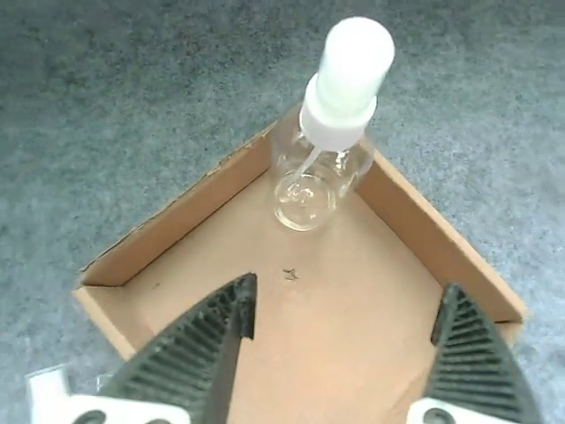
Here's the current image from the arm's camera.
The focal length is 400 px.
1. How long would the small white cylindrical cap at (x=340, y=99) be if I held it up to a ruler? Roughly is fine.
around 4 centimetres
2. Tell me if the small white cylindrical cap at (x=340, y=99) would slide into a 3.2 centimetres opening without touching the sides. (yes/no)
yes
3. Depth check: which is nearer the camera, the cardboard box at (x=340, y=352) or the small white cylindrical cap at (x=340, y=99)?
the small white cylindrical cap
